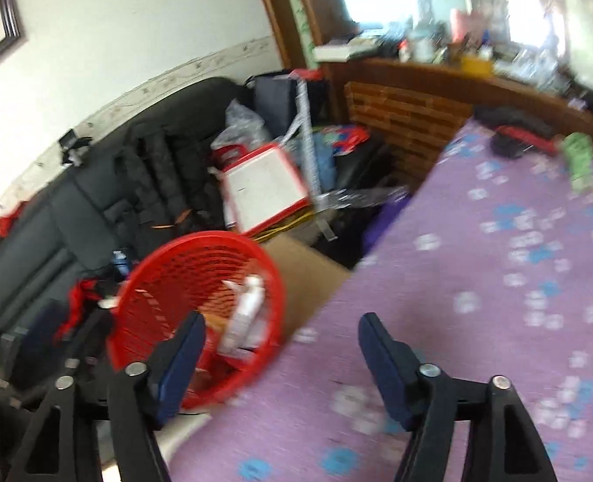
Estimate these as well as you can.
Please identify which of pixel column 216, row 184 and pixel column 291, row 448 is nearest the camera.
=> Pixel column 291, row 448
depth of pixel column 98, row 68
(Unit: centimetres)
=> 75.0 cm
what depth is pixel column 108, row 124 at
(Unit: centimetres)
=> 89.2 cm
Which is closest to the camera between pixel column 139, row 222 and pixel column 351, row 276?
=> Pixel column 351, row 276
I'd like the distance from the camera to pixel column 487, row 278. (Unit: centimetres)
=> 22.6 cm
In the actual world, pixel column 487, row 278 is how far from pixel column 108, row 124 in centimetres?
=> 135.3 cm
